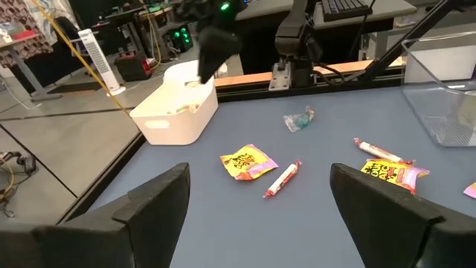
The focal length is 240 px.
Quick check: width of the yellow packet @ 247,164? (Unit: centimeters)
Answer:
7.3cm.
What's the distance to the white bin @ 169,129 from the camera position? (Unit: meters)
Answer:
0.495m.
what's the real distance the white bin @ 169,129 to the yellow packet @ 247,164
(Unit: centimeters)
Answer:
19.0cm.
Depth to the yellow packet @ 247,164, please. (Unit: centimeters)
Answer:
40.6cm.
